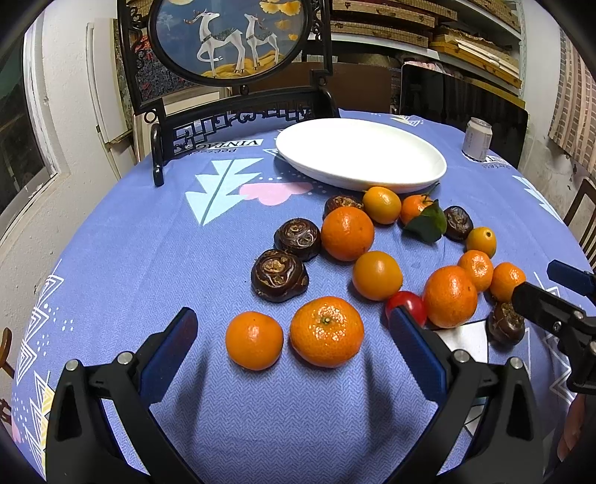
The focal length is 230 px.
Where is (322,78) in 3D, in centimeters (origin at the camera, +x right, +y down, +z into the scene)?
(6.0, -35.9, 40.2)

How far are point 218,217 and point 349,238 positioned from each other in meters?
0.15

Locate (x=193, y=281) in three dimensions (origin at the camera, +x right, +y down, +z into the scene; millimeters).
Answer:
(-89, 33, 183)

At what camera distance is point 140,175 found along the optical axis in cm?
34.6

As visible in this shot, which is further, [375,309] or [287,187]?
[287,187]

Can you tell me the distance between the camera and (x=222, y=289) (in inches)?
6.94

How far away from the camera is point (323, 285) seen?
17.7 centimetres

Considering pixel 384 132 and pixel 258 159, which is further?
pixel 384 132

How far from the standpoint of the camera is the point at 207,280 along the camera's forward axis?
18.4 centimetres

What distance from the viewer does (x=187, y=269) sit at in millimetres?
192

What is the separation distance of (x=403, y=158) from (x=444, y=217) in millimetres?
190

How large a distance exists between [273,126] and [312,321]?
0.43 metres

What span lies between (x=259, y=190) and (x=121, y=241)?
18.8 cm

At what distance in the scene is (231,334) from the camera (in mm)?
121

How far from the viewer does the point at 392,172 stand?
29.0cm

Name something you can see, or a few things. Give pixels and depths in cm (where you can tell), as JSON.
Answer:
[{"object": "blue patterned desk", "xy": [157, 238], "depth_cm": 22.3}, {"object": "white oval plate", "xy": [410, 175]}]

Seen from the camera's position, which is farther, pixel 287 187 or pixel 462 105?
pixel 462 105

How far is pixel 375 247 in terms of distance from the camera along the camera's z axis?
0.20 meters
